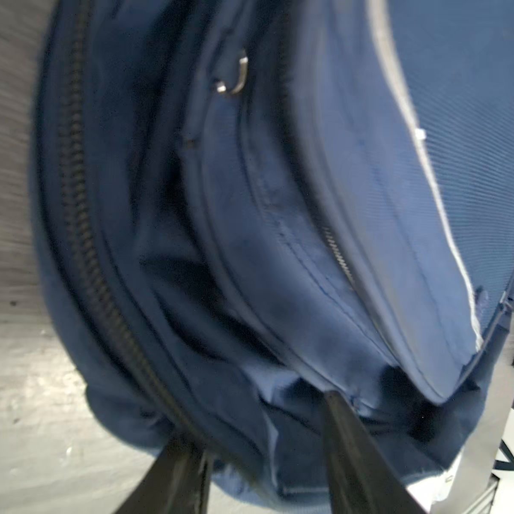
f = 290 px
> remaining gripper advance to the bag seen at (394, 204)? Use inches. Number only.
1.5
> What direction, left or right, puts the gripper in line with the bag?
right
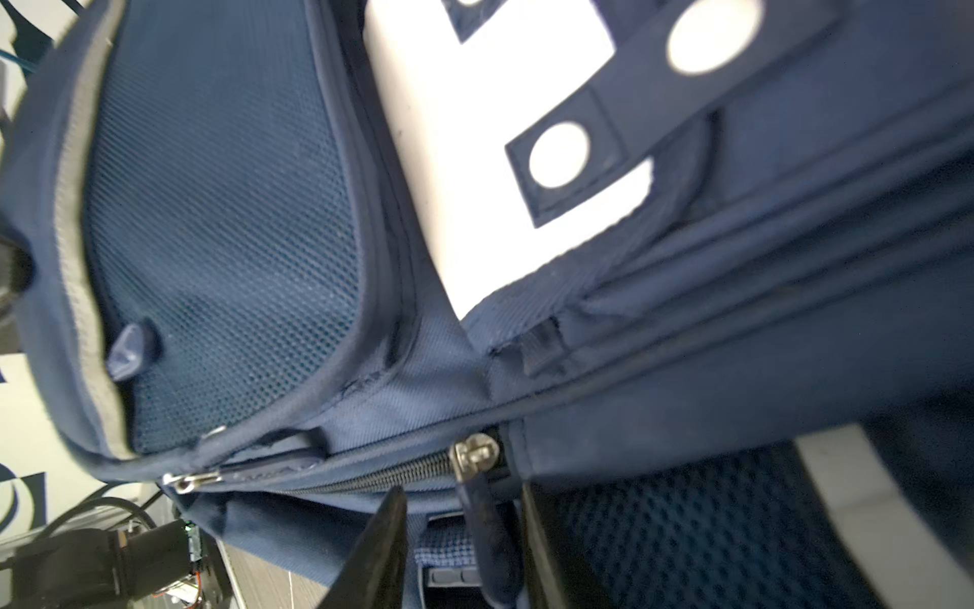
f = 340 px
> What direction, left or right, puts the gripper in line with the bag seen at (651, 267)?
right
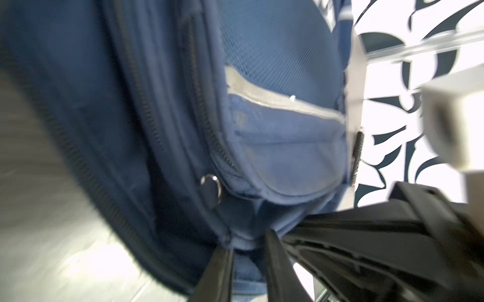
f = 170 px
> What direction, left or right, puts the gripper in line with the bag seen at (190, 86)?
left
